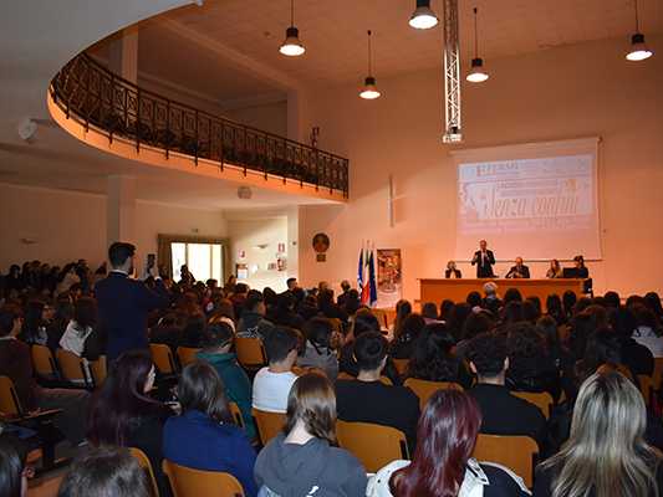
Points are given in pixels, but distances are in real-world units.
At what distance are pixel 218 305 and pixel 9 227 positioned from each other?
7760 mm

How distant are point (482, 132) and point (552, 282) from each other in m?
4.80

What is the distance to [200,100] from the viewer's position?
16394 millimetres

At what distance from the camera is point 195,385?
272cm

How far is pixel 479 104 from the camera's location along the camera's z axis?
13723 mm

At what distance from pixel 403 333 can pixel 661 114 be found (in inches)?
374

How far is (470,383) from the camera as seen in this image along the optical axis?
439cm

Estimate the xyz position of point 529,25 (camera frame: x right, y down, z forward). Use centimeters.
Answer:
(389, -439, 1170)

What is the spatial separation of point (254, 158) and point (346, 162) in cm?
366

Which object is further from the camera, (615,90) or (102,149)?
(615,90)

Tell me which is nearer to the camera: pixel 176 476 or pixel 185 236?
pixel 176 476

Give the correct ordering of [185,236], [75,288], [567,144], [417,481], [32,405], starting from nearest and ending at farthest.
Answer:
1. [417,481]
2. [32,405]
3. [75,288]
4. [567,144]
5. [185,236]

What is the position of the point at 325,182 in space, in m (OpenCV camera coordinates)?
(-0.16, -1.65, 14.80)

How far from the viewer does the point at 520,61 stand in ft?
43.6

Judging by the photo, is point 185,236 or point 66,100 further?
point 185,236

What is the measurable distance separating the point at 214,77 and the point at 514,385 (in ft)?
42.2

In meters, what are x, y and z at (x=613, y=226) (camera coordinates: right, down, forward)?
(5.81, -0.45, 12.25)

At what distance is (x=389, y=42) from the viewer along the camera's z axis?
12.7 meters

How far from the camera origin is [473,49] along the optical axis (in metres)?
13.0

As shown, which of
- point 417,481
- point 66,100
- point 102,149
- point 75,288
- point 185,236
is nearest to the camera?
point 417,481

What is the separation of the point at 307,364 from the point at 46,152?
5.64m

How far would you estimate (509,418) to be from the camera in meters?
2.89

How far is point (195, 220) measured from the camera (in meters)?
17.1
